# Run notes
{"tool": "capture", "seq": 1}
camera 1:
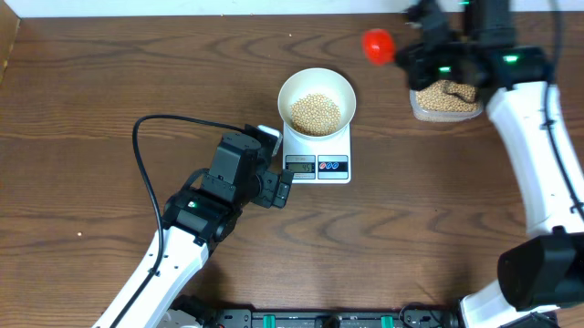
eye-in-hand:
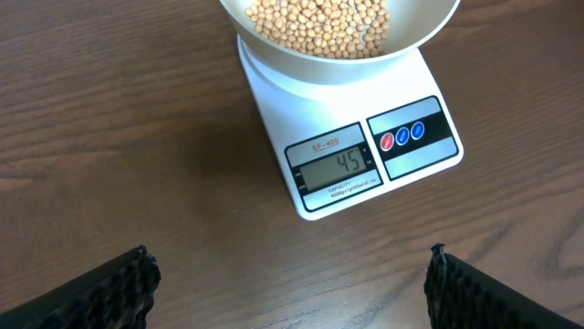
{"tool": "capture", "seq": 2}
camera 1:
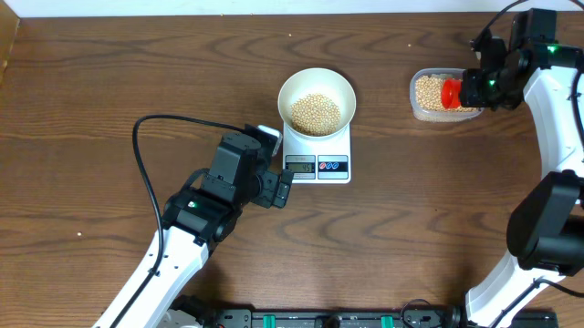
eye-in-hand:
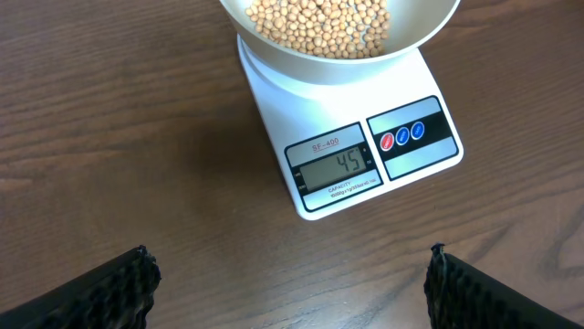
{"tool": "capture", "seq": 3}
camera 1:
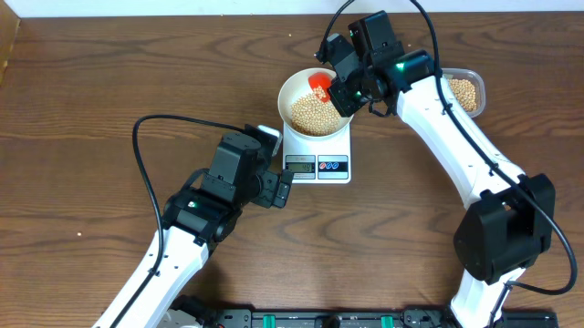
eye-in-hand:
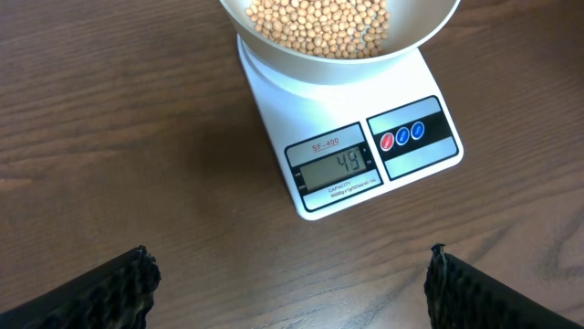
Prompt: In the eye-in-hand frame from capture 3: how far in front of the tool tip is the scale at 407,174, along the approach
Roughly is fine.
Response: around 6 inches

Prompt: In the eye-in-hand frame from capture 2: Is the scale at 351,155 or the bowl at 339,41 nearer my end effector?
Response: the scale

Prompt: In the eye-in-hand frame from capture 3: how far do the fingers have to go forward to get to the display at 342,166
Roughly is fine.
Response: around 6 inches

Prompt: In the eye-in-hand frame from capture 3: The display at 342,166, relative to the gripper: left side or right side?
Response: right

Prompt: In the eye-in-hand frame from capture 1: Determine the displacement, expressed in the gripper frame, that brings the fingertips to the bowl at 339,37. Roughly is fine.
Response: right 1 inch, up 2 inches, forward 7 inches

